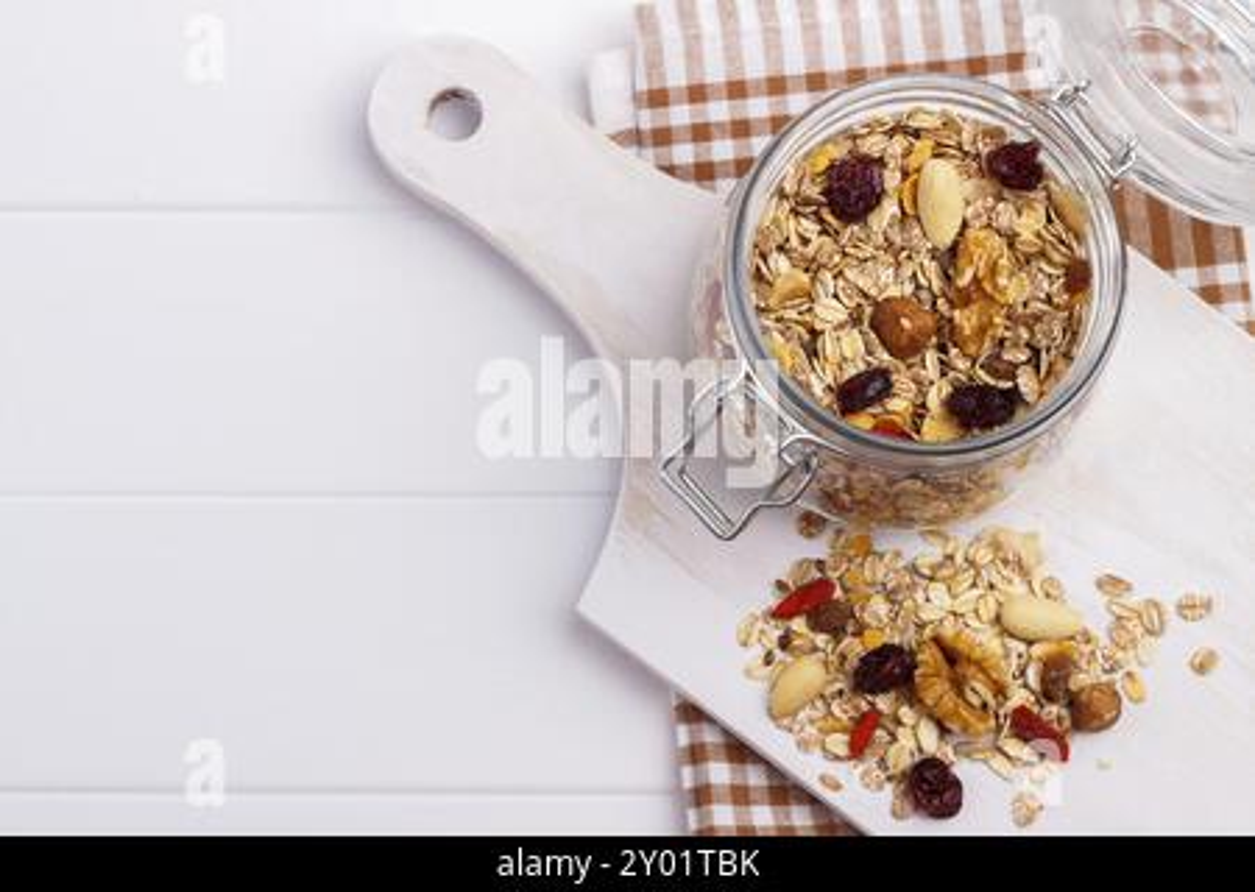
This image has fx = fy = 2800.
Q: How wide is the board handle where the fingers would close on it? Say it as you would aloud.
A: four centimetres
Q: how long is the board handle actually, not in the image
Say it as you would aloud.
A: ten centimetres
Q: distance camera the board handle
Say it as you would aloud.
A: seventy-two centimetres
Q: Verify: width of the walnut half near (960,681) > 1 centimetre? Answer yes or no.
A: yes
